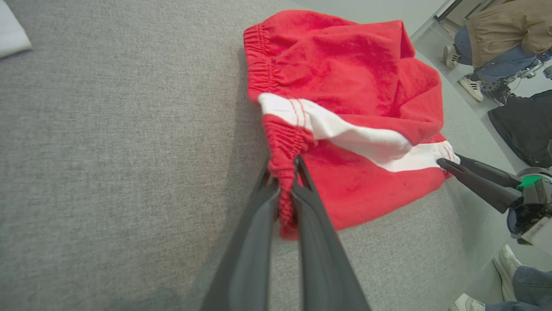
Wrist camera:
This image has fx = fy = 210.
From the camera's point of view, is pixel (134, 141) or pixel (85, 202) farther away?
Answer: Pixel (134, 141)
From the camera's point of view, is pixel (454, 261) or pixel (118, 107) farther away?
Answer: Pixel (454, 261)
From the camera's point of view, is pixel (227, 165) or pixel (365, 75) farther away?
Answer: Pixel (365, 75)
What's the z-distance of pixel (39, 131) from the camera?
Answer: 10.1 cm
What's the 3D distance pixel (365, 75) to pixel (227, 165)?
Answer: 13.5 cm
